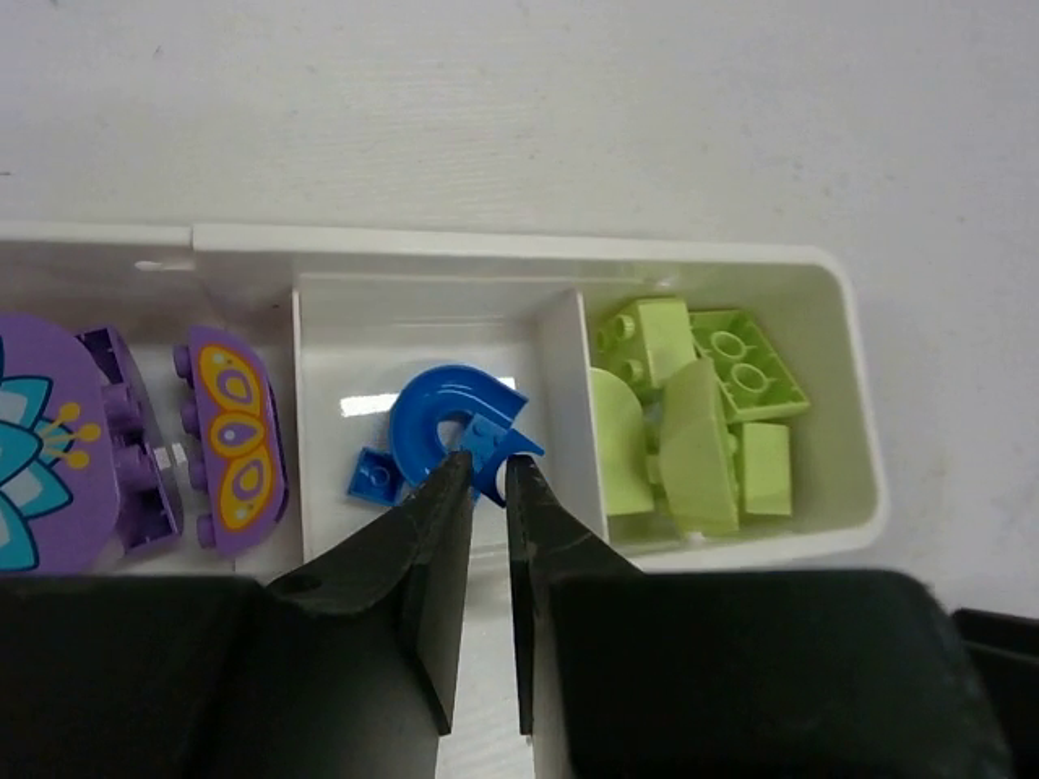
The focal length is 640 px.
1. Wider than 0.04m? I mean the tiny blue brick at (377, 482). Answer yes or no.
No
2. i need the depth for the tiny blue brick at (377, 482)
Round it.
0.20m
